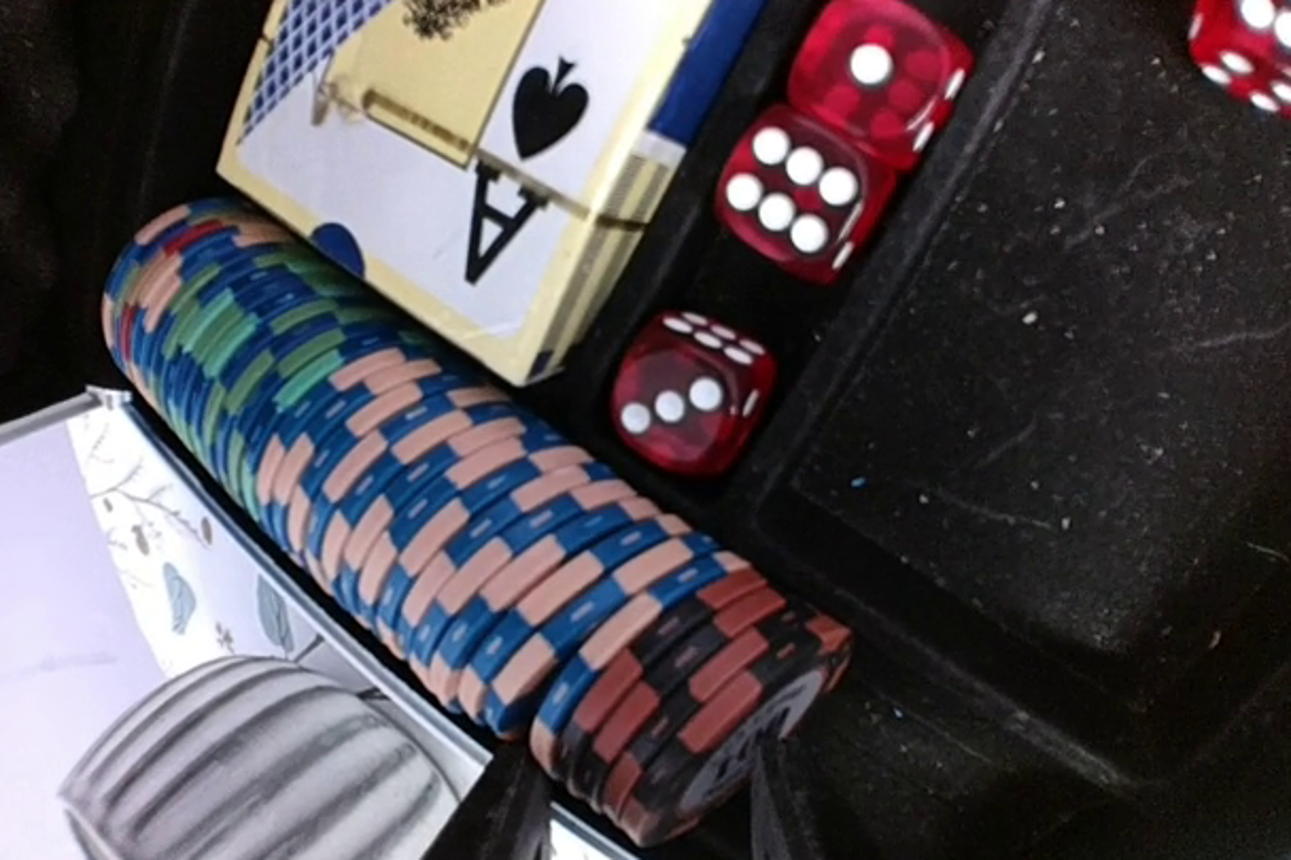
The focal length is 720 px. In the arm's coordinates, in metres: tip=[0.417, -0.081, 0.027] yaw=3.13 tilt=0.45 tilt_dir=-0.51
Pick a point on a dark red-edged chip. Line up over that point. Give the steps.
Dark red-edged chip: pixel (703, 763)
Going straight down, the gripper lands at: (654, 768)
Error right in the picture ≈ 0.013 m
Error up in the picture ≈ 0.018 m
Picture right, in the arm's axes = (cos(yaw), sin(yaw)) = (cos(3.13), sin(3.13)) = (-1.000, 0.012)
Picture up, in the arm's axes = (-sin(yaw), cos(yaw)) = (-0.012, -1.000)
Move = error right * picture right + error up * picture up = 0.013 * (-1.000, 0.012) + 0.018 * (-0.012, -1.000) = (-0.013, -0.018) m
Target = tip + move = (0.417, -0.081) + (-0.013, -0.018) = (0.404, -0.099) m
Distance to move = sqrt((-0.013)^2 + (-0.018)^2) = 0.022 m
Lined up already (within 0.02 m)? 0.022 >= 0.02, so no
